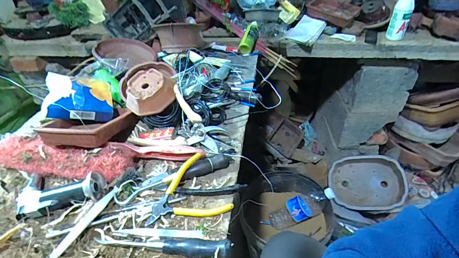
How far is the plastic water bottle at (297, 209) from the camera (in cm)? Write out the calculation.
Edge pixels: (269, 221), (333, 193)
Real size across the line of sight ≈ 21.9 cm
Size in the image = √((333 − 269)² + (221 − 193)²) = 70 px
Focal length ≈ 270 px
Distance from the camera = focal length × real size ÷ size in the image = 270 × 21.9 ÷ 70 = 84.5 cm
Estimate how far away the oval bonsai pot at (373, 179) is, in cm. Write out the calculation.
Edge pixels: (327, 183), (408, 183)
Real size across the line of sight ≈ 29.7 cm
Size in the image = 408 − 327 = 81 px
Distance from the camera = focal length × real size ÷ size in the image = 270 × 29.7 ÷ 81 = 99.0 cm
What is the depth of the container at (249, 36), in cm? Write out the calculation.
Edge pixels: (256, 22), (242, 54)
Real size across the line of sight ≈ 10.6 cm
Size in the image = √((256 − 242)² + (54 − 22)²) = 35 px
Distance from the camera = focal length × real size ÷ size in the image = 270 × 10.6 ÷ 35 = 81.8 cm
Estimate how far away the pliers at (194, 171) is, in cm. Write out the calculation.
Edge pixels: (152, 206), (232, 206)
Real size across the line of sight ≈ 12.0 cm
Size in the image = 232 − 152 = 80 px
Distance from the camera = focal length × real size ÷ size in the image = 270 × 12.0 ÷ 80 = 40.5 cm
